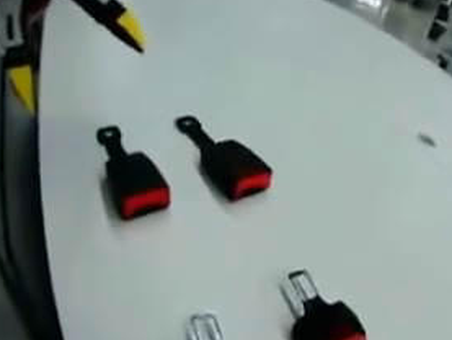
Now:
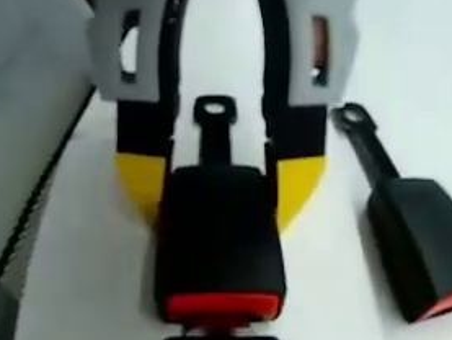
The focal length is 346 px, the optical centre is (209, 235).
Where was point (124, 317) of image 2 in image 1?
[100, 229]
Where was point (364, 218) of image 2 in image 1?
[200, 167]
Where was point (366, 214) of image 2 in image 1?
[201, 165]
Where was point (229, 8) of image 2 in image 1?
[102, 72]
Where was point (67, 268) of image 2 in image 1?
[63, 219]
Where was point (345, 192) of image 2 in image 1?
[188, 158]
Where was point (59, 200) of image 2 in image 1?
[45, 193]
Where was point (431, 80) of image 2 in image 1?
[237, 89]
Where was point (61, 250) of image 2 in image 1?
[56, 213]
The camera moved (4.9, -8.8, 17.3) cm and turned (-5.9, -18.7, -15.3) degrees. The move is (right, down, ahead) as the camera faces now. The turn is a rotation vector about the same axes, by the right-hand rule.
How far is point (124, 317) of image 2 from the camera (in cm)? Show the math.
In image 1: (100, 229)
Lens distortion: small
With the camera's turn undone = (100, 229) rotated by (5.9, 18.7, 15.3) degrees = (225, 181)
Shift in y = 181 - 317 = -136 px
Pixels from centre = 181 - 235 = -54 px
Depth = (focal length * move down - pixels from centre * move ahead) / shift = (346 * (-8.8) - (-54) * 17.3) / (-136) = (-3044.8 - (-934.2)) / (-136) = -2110.6 / (-136) = 15.5 cm
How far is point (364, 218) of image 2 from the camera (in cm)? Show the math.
In image 1: (200, 167)
Lens distortion: too large to triangulate
Estimated depth ~ 17.7 cm
